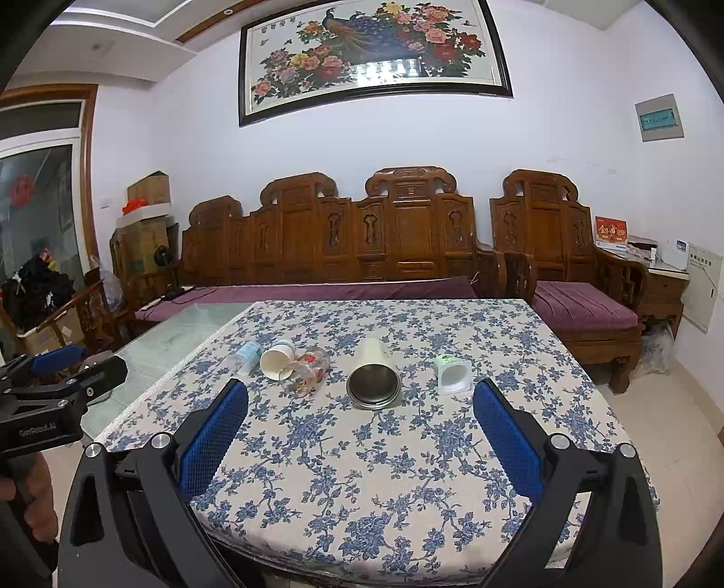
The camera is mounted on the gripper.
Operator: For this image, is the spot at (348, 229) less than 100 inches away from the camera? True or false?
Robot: true
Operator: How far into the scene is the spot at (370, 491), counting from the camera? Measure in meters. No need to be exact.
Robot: about 0.30 meters
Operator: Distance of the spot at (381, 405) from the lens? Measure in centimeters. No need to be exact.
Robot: about 46 centimeters
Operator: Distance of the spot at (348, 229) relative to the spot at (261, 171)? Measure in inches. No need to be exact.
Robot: about 30 inches
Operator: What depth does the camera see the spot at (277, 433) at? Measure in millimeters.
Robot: about 409 millimeters
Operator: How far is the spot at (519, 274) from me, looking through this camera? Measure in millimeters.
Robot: about 1011 millimeters
